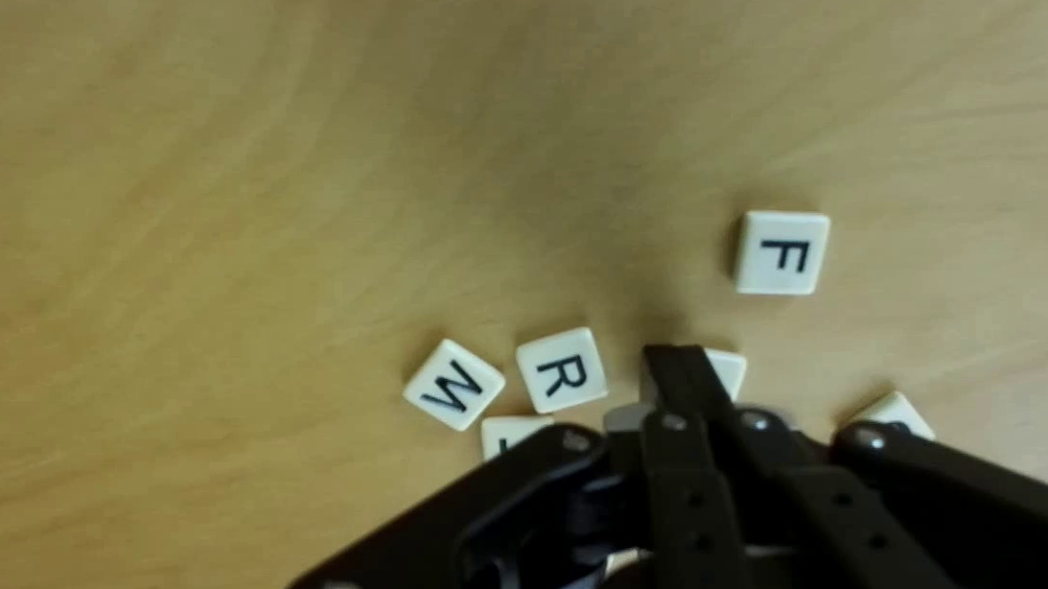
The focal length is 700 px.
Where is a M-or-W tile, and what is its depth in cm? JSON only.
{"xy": [454, 384], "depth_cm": 16.7}
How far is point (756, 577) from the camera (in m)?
0.090
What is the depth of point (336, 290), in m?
0.160
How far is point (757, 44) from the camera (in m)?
0.141
